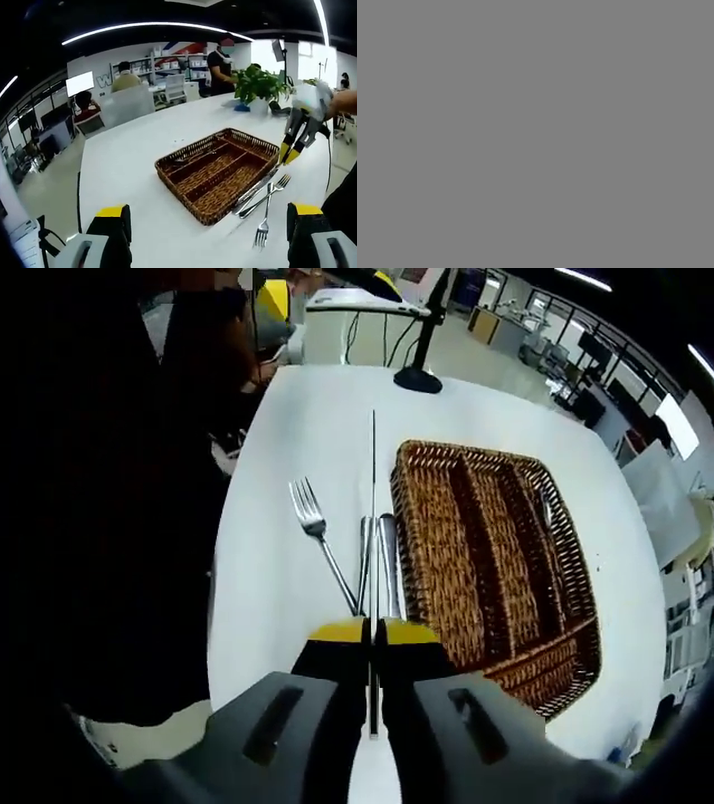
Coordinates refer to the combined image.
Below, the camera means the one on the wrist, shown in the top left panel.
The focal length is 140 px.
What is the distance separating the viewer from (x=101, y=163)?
0.56 m

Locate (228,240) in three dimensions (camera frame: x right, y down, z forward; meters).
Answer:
(0.091, 0.212, 0.210)

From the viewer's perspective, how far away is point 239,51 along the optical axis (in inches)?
199.28

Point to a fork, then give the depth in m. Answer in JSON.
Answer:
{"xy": [263, 225], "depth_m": 0.212}

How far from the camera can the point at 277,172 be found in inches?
13.64

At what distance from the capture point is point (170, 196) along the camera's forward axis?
0.35 metres

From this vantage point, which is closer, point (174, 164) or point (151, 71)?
point (174, 164)

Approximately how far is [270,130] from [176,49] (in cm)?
557.9

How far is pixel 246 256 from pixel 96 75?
571.8cm

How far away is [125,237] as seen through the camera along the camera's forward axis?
0.07 m

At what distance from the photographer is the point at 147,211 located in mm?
314

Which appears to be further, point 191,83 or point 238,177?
point 191,83

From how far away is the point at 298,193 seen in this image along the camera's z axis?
24.9 centimetres

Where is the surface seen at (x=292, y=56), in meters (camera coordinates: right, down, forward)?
(3.814, -2.987, 3.183)

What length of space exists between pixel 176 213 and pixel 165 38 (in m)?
5.79

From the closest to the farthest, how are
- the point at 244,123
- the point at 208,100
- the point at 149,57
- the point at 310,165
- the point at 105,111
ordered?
the point at 310,165
the point at 244,123
the point at 105,111
the point at 208,100
the point at 149,57

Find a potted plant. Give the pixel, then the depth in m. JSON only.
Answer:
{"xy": [263, 83], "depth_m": 0.645}

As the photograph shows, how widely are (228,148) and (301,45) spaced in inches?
217.43

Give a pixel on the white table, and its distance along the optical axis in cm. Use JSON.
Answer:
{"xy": [130, 162], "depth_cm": 52.8}

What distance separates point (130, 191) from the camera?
38.5cm

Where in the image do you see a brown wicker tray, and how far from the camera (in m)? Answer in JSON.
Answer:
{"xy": [177, 181], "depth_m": 0.390}
